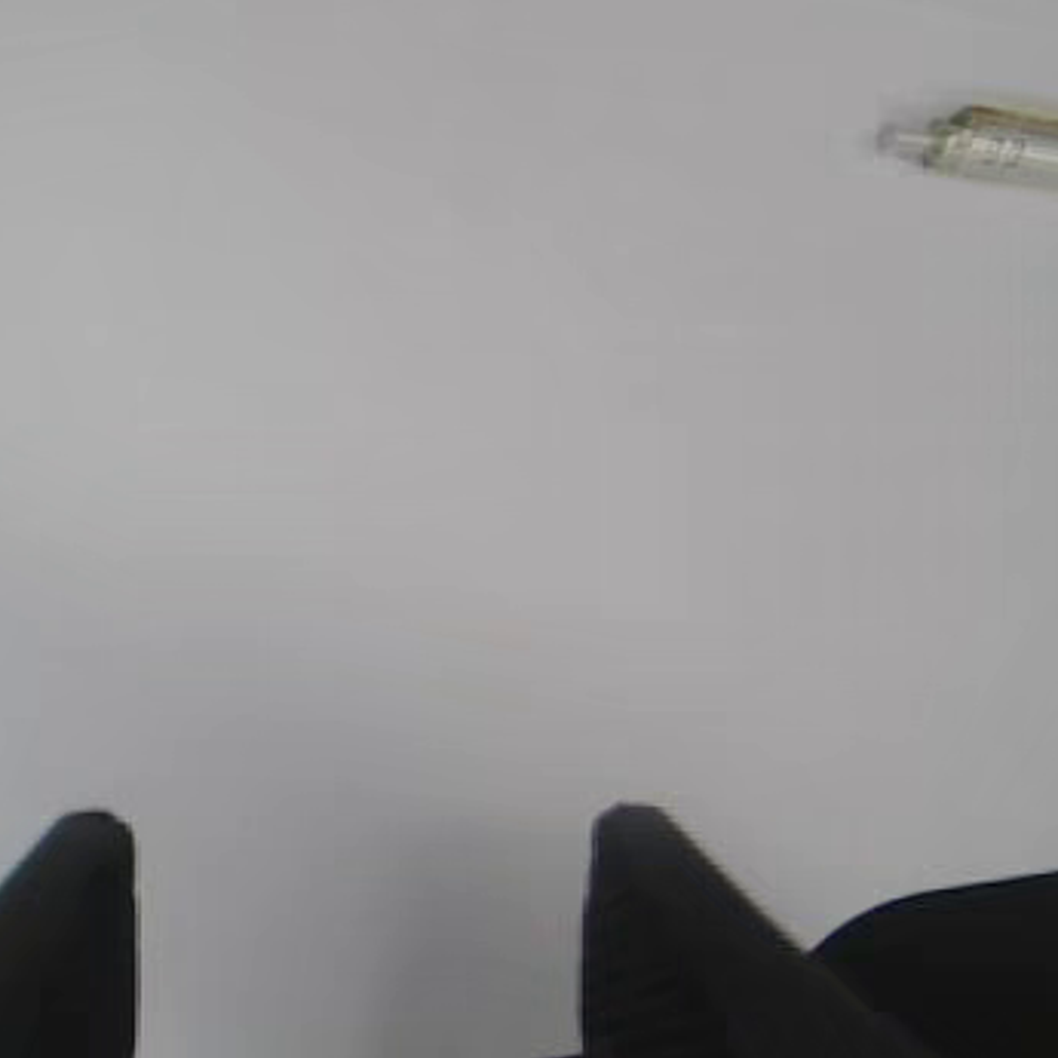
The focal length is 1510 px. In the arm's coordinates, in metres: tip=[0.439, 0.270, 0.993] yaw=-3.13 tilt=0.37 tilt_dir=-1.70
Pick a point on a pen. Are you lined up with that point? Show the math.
Pen: pixel (985, 142)
Going straight down, the gripper lands at: (298, 657)
Gap right in the picture ~ 0.155 m
Gap up in the picture ~ 0.118 m
Picture right, in the arm's axes = (cos(yaw), sin(yaw)) = (cos(-3.13), sin(-3.13)) = (-1.000, -0.012)
Picture up, in the arm's axes = (-sin(yaw), cos(yaw)) = (0.012, -1.000)
Move = gap right * picture right + gap up * picture up = 0.155 * (-1.000, -0.012) + 0.118 * (0.012, -1.000) = (-0.154, -0.120) m
Goal = tip + move = (0.439, 0.270) + (-0.154, -0.120) = (0.285, 0.150) m
Length of the move = sqrt((-0.154)**2 + (-0.120)**2) = 0.195 m
Lined up (within 0.02 m)? 0.195 >= 0.02, so no
